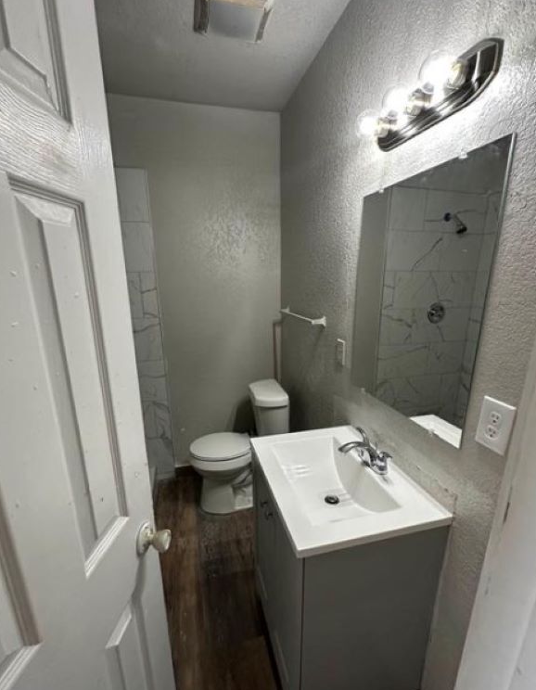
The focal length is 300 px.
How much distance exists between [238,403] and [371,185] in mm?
1821

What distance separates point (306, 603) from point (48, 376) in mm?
926

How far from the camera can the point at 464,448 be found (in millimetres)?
874

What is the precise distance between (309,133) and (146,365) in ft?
5.88

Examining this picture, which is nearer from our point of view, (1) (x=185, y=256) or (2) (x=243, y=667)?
(2) (x=243, y=667)

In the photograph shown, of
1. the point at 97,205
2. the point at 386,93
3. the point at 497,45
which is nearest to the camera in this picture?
the point at 97,205

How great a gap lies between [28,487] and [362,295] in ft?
4.05

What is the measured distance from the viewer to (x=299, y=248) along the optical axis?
196cm

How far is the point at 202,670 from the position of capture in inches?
47.8

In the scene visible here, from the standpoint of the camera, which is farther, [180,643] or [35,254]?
[180,643]

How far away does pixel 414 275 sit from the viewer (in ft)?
3.49

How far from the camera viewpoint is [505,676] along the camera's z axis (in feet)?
1.49

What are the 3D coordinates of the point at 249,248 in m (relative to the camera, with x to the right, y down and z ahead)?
(-0.14, -0.72, 2.27)

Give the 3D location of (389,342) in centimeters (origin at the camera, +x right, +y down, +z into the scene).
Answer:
(47, -1, 120)

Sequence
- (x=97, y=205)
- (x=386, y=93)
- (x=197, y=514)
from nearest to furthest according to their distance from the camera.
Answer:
1. (x=97, y=205)
2. (x=386, y=93)
3. (x=197, y=514)

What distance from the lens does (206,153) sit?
6.83ft

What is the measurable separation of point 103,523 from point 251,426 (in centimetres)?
204

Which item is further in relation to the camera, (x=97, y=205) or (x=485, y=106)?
(x=485, y=106)

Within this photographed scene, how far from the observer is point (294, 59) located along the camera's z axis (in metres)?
1.59

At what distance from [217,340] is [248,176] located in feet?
3.94

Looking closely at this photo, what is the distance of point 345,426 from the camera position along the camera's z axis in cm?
147

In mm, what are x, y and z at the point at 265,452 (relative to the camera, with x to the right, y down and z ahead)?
(-12, 440, 1242)

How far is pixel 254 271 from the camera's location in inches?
91.1
